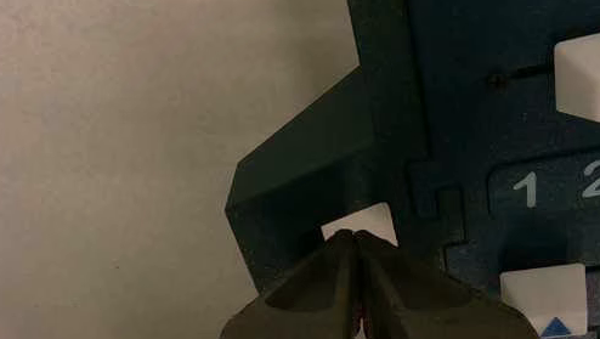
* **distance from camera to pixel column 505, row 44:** 89mm
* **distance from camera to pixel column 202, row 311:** 266mm
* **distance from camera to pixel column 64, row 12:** 188mm
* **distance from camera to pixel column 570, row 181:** 105mm
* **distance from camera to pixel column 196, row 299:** 262mm
